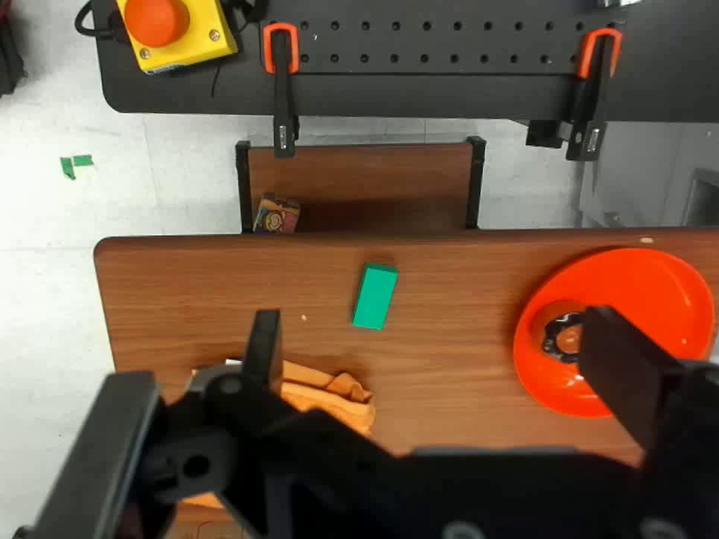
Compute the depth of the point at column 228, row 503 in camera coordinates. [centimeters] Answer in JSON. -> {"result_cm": 11.1}
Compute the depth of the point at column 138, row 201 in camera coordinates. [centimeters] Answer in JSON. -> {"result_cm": 122.5}
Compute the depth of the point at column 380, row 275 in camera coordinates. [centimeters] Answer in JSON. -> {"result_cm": 50.5}
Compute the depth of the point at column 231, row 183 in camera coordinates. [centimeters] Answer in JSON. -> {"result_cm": 121.9}
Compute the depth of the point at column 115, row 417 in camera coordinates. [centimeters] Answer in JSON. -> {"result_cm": 10.1}
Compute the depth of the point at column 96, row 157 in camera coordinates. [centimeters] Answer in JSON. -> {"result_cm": 117.9}
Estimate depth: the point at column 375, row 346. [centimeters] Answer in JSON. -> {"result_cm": 55.2}
